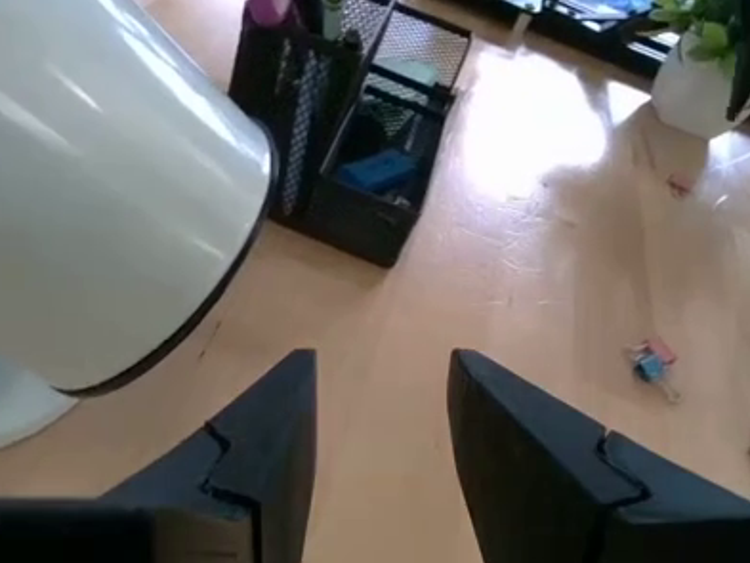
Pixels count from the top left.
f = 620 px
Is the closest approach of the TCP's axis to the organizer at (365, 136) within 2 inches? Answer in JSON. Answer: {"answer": true}
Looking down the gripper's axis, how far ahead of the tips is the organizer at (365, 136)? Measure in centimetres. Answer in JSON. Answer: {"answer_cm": 28.0}
